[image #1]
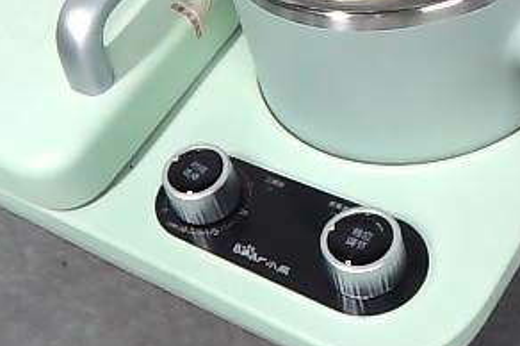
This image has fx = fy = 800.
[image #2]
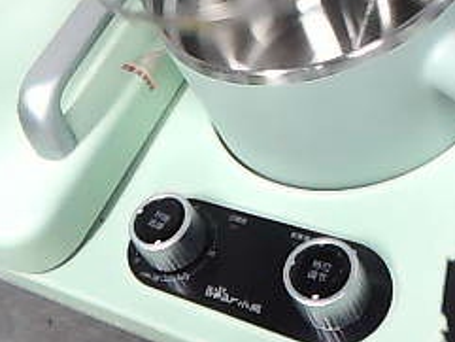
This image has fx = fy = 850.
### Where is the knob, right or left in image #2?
right

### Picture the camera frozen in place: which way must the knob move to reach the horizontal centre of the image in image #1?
left

